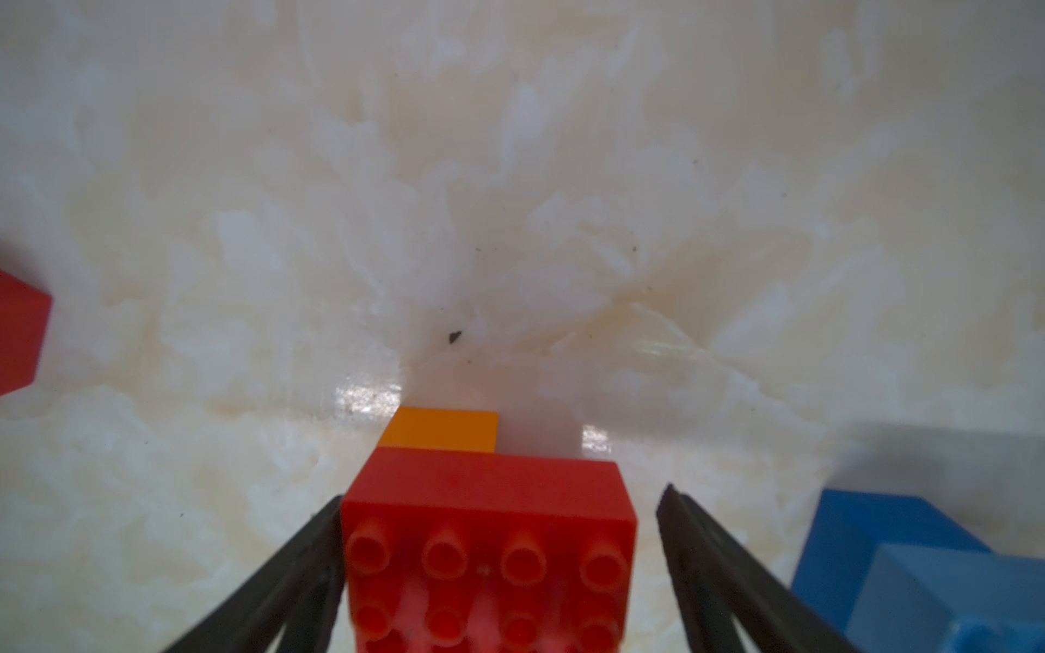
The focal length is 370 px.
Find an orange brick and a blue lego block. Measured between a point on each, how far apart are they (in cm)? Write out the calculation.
Orange brick: pixel (441, 430), depth ≈ 10.4 cm
Blue lego block: pixel (905, 565), depth ≈ 9.4 cm
Gap across the image ≈ 12.5 cm
Depth gap = 10.4 - 9.4 = 1.0 cm
Straight-line distance = √(gap across the image² + depth gap²) = √(12.5² + 1.0²) = 12.5 cm
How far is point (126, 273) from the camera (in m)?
0.106
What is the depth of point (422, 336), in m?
0.108
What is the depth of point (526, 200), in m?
0.098
